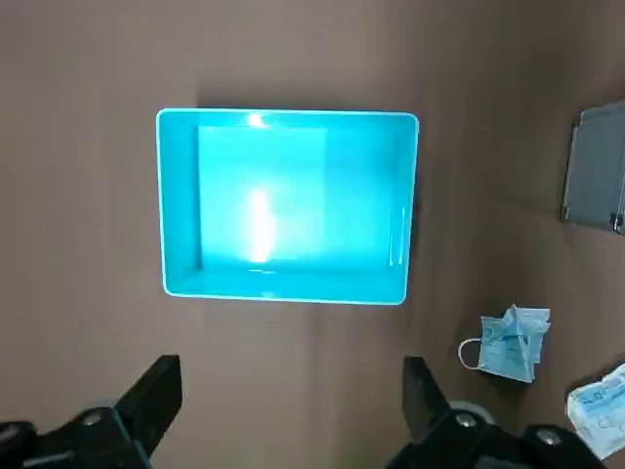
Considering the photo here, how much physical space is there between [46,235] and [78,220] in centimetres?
6.2

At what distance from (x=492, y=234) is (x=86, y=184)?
629 millimetres

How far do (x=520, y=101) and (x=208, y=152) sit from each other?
45.8 cm

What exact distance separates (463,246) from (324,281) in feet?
0.72

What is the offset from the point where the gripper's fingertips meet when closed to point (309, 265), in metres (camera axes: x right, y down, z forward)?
(0.000, -0.011, 0.435)

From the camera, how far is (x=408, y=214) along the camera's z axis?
47.8 centimetres

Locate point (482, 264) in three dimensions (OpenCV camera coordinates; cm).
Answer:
(25.9, 3.7, 58.0)

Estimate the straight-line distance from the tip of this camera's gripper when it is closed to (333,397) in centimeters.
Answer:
52.3

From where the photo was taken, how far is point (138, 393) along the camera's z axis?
0.11m

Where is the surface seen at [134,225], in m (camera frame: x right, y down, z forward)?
(-0.283, -0.023, 0.593)

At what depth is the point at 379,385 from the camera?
625 mm

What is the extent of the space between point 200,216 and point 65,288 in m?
0.26

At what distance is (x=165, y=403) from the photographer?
0.13 meters

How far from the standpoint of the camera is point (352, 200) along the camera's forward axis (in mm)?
570

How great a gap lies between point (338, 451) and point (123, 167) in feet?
1.93

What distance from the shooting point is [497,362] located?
1.942 ft

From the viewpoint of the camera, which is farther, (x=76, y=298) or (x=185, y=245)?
(x=76, y=298)

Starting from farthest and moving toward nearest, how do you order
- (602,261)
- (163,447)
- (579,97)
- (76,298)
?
1. (163,447)
2. (76,298)
3. (602,261)
4. (579,97)

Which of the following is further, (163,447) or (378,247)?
(163,447)

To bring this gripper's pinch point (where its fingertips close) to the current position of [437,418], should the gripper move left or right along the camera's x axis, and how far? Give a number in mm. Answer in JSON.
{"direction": "right", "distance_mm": 42}

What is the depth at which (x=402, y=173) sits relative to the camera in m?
0.52

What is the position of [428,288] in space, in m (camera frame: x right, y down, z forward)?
(0.178, 0.076, 0.591)

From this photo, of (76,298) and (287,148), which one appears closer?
(287,148)

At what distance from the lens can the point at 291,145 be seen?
0.56 m

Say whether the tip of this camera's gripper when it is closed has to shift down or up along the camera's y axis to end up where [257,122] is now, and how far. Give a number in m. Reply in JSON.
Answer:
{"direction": "up", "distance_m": 0.214}

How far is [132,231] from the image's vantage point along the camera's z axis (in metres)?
0.59

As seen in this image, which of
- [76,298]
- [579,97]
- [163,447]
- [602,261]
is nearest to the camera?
[579,97]
